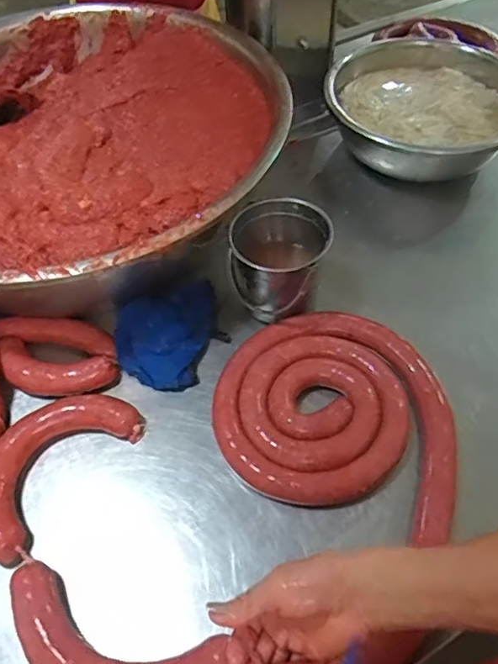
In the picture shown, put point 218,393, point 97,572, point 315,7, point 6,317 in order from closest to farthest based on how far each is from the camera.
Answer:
point 97,572, point 218,393, point 6,317, point 315,7

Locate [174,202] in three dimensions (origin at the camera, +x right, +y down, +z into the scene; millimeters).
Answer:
(-94, -166, 696)

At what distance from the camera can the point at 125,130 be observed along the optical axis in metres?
0.799

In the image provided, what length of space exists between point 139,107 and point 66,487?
0.554m

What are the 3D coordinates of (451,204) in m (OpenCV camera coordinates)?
(0.330, -0.208, 0.879)

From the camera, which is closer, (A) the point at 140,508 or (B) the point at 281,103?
(A) the point at 140,508

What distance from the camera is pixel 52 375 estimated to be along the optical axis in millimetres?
711

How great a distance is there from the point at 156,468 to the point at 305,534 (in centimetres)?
18.8

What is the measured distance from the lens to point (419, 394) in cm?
68.0

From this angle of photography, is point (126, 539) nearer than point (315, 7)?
Yes

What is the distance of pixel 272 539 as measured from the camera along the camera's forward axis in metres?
0.609

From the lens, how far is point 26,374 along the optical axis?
0.710m

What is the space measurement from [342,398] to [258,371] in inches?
4.26

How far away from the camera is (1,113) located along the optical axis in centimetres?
82.4

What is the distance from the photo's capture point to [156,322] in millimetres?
714

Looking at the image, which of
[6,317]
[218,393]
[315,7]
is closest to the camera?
[218,393]

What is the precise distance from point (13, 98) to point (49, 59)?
24.6 centimetres

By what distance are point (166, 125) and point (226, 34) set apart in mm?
220

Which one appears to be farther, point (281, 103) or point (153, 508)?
point (281, 103)

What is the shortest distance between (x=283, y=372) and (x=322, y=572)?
268mm

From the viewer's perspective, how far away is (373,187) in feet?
3.014

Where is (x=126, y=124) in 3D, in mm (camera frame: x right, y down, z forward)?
(-181, -309, 805)

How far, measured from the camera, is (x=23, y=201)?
0.707 meters
